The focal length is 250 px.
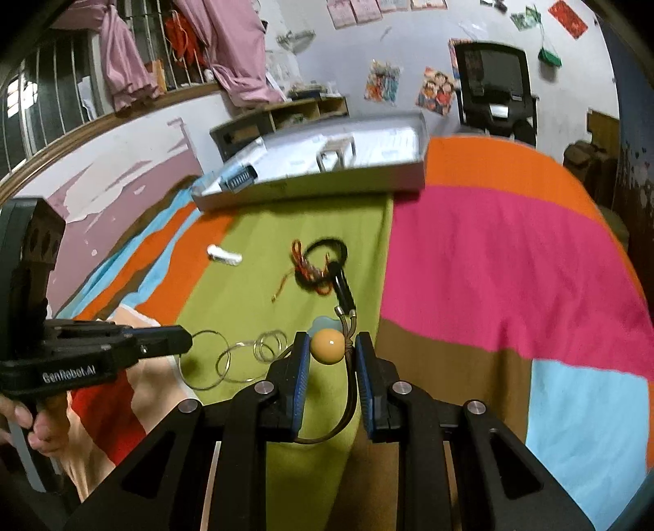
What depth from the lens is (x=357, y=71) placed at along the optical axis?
5.064 feet

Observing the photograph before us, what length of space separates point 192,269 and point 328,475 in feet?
0.889

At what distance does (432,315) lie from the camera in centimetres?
18.9

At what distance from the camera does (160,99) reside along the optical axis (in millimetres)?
761

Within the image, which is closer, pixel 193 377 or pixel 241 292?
pixel 193 377

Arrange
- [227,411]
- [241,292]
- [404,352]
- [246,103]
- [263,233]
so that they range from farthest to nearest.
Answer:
[246,103] → [263,233] → [241,292] → [404,352] → [227,411]

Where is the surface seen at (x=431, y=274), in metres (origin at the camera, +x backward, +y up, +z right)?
(-0.204, 0.001, 0.088)

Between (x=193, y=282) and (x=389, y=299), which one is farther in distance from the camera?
(x=193, y=282)

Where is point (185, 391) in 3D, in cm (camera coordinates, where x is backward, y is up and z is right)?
(-17.8, -10.2, -12.7)

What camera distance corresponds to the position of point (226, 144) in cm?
113.8

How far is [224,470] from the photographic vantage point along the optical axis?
42 mm

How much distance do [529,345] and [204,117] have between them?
151.0 cm

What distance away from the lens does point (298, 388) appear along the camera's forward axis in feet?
0.257

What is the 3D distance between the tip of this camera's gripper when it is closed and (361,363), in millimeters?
38

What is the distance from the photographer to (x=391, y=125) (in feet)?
1.266

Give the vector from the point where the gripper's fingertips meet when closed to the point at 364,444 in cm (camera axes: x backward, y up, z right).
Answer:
(-1.2, -7.7, 2.2)

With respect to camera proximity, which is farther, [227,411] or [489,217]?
[489,217]

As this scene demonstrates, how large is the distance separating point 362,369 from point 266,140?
1.767 ft

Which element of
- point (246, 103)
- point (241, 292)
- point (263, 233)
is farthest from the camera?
point (246, 103)

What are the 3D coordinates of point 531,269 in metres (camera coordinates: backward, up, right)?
(-0.174, 0.005, 0.183)

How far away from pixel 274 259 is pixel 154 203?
99.6cm

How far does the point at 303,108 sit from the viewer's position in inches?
48.68

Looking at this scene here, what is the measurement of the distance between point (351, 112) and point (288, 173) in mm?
1946

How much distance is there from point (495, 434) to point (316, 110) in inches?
66.81

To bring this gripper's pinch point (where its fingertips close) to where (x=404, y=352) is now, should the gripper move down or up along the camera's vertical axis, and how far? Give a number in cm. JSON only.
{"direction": "down", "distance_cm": 2.1}

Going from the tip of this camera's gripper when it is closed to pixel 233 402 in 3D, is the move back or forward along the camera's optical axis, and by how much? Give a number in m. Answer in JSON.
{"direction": "back", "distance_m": 0.061}

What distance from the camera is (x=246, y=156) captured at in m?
0.453
